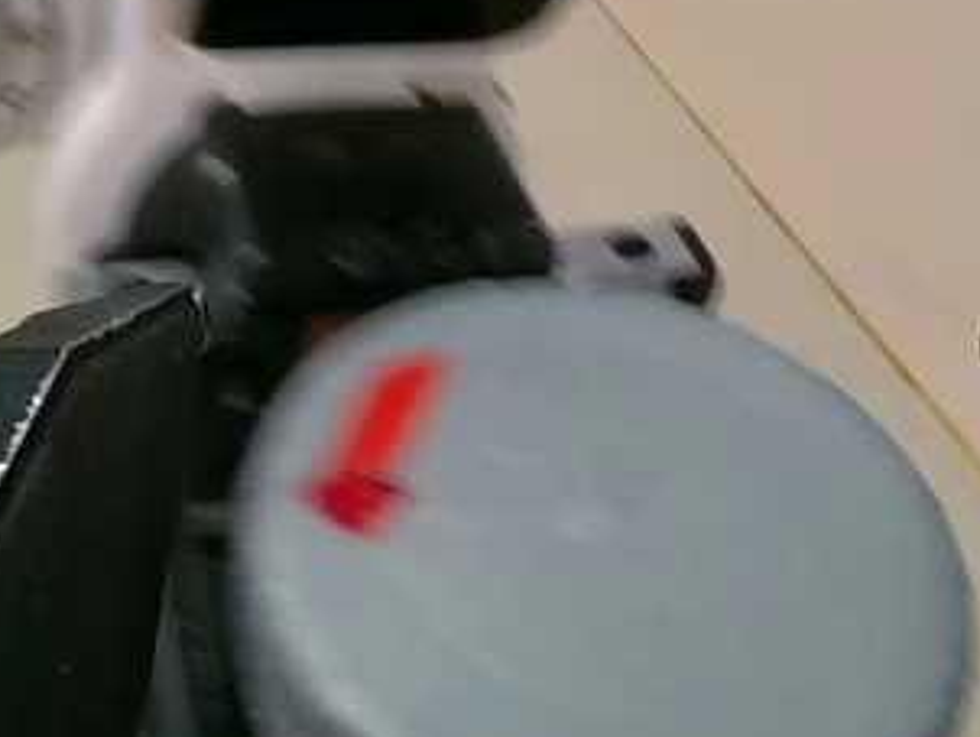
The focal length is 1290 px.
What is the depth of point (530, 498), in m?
0.084
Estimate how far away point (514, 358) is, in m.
0.094
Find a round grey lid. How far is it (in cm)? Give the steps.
Position in the image: (601, 599)
Opposite edges: (238, 536), (965, 627)
Size in pixels = √((965 − 238)² + (627 − 536)²) = 733 px
Real size ≈ 4.9 cm
Depth = focal length × real size / size in pixels = 1290 × 4.9 / 733 = 8.6 cm
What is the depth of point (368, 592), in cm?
7.9
